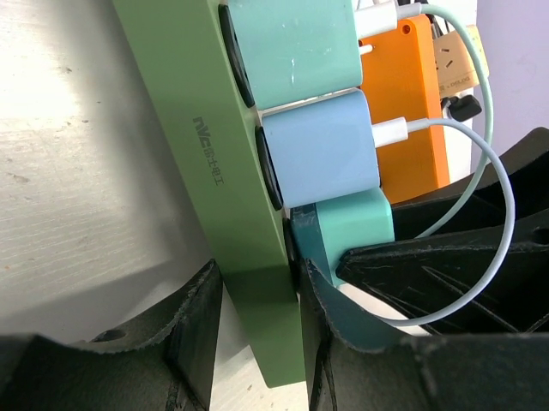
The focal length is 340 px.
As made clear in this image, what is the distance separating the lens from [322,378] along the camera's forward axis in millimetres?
77

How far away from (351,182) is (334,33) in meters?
0.055

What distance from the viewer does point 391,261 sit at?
0.467 feet

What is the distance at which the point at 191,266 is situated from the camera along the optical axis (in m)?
0.160

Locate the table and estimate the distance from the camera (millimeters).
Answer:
(77, 171), 118 millimeters

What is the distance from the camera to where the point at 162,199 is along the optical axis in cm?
14.5

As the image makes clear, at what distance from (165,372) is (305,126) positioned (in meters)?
0.094

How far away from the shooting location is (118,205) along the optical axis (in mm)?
131

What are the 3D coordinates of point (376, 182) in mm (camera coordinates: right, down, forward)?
(39, -10, 137)

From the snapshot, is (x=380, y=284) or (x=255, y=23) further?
(x=380, y=284)

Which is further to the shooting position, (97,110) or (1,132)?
(97,110)

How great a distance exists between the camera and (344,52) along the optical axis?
114 millimetres

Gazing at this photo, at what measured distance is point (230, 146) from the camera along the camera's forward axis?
4.47 inches

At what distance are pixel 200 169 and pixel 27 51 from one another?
0.211 ft

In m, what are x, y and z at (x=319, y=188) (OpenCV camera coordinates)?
(0.016, -0.008, 0.135)

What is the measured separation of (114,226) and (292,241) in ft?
0.241

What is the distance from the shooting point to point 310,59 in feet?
0.373
